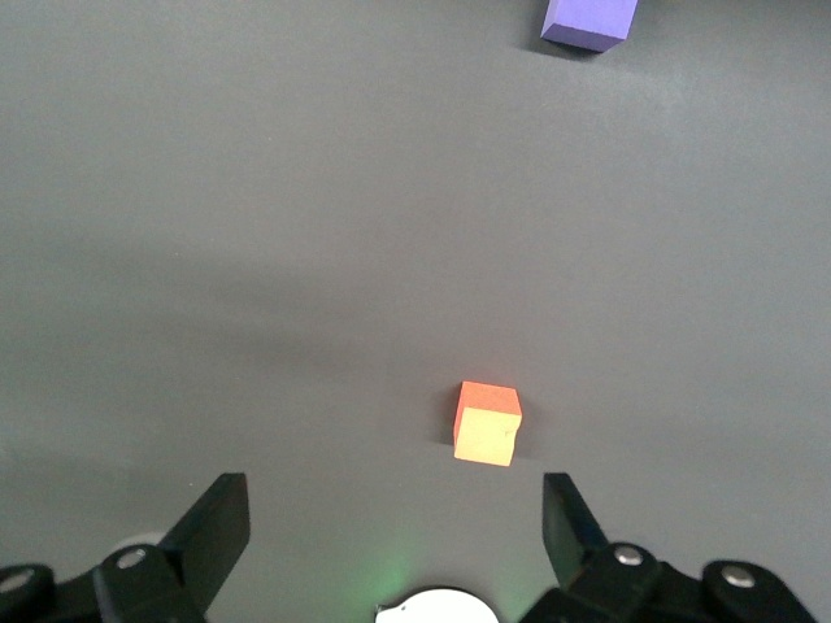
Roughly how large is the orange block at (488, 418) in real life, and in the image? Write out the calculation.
Real size ≈ 8.3 cm
Edges: (481, 461), (494, 385)
Size in pixels = √((494 - 481)² + (461 - 385)²) = 77 px
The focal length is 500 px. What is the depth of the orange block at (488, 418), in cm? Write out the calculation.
Distance = focal length × real size / size in pixels = 500 × 8.3 / 77 = 53.9 cm
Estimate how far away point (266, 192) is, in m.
0.517
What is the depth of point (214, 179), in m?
0.516
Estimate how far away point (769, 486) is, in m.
0.589
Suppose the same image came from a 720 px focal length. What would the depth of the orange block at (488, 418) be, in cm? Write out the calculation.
Distance = focal length × real size / size in pixels = 720 × 8.3 / 77 = 77.6 cm
